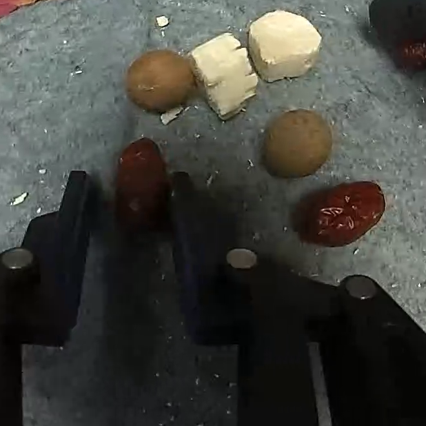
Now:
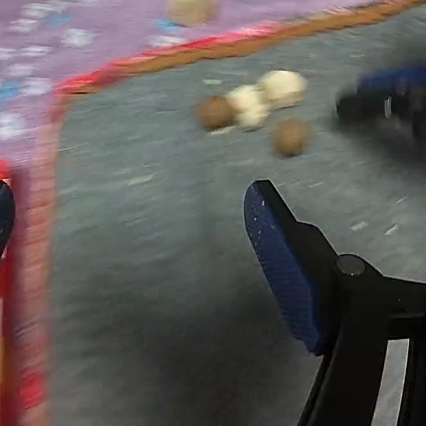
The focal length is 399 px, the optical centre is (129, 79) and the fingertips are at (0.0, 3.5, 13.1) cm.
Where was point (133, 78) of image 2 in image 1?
[33, 8]
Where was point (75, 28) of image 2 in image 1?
out of view
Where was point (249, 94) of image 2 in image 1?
[224, 51]
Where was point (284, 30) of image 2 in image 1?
out of view
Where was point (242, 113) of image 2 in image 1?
[210, 88]
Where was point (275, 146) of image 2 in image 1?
[268, 158]
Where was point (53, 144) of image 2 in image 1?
out of view
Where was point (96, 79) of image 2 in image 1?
out of view
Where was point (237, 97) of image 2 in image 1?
[202, 56]
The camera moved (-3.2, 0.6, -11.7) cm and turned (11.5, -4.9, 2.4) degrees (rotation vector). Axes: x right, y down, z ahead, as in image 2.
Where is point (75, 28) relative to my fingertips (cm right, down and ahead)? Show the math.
Match in image 1: out of view, so can't triangulate
Depth by eye ≈ 38.0 cm
Right of the camera = (x - centre x) × depth / focal length = (75 - 129) × 38.0 / 399 = -5.1 cm
Down from the camera = (y - centre y) × depth / focal length = (28 - 79) × 38.0 / 399 = -4.9 cm
Offset = (right, down, depth) - fingertips = (-5.1, -4.9, 38.0) - (0.0, 3.5, 13.1) = (-5.1, -8.4, 24.9) cm
Would closing now pinch that exact spot? no
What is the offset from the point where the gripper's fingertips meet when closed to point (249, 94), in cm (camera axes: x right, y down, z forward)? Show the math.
Match in image 1: (224, 51)
Lens distortion: small
Without the rotation = (224, 51) rotated by (-11.5, 4.9, -2.4) degrees = (262, 127)
Disparity in y = 127 - 94 = 33 px
Pixels from centre = 127 - 79 = 48 px
Depth = (focal length × move down - pixels from centre × move ahead) / disparity = (399 × 0.6 - 48 × (-11.7)) / 33 = (239.4 - (-561.6)) / 33 = 801 / 33 = 24.3 cm
Right of the camera ≈ 7.6 cm
Down from the camera ≈ 0.9 cm
Offset = (right, down, depth) - fingertips = (7.6, 0.9, 24.3) - (0.0, 3.5, 13.1) = (7.6, -2.6, 11.2) cm
Would closing now pinch that exact spot? no
